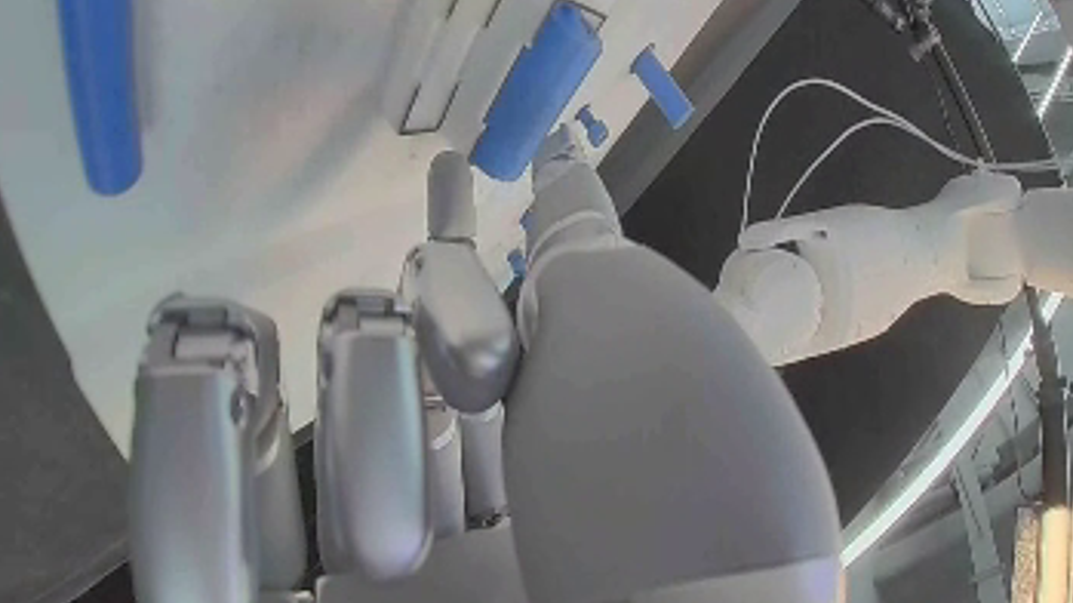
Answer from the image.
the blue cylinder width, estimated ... 0.02 metres
